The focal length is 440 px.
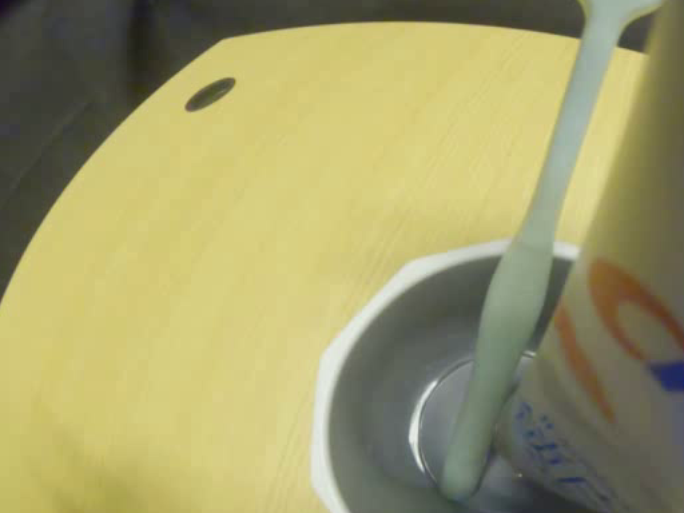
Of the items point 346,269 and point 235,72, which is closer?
point 346,269

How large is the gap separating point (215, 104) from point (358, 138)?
0.194 metres

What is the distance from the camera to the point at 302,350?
204mm

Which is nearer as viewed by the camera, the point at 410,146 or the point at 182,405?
the point at 182,405

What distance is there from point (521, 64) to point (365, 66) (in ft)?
0.414

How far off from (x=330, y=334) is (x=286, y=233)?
7.7cm

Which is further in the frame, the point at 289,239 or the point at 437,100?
the point at 437,100

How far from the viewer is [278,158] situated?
0.953ft

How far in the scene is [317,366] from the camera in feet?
0.648

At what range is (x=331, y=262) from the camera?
0.226 m

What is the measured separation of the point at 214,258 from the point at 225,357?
0.233ft

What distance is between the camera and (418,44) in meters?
0.339

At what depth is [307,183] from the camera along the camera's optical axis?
0.871 feet

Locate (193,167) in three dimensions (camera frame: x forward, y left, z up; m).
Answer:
(0.326, 0.126, 0.083)

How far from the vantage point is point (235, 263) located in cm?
24.9

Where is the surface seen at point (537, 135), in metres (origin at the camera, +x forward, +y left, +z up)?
(0.233, -0.110, 0.088)

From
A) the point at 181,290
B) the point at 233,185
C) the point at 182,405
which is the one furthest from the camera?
the point at 233,185

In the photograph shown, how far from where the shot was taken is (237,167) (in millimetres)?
302

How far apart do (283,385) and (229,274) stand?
0.276 ft

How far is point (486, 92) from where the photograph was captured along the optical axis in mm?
270

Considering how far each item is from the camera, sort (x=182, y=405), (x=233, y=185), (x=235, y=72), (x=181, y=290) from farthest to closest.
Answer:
(x=235, y=72)
(x=233, y=185)
(x=181, y=290)
(x=182, y=405)

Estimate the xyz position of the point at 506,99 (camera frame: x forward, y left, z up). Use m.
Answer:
(0.261, -0.099, 0.125)

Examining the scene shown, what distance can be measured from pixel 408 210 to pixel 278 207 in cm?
8.2
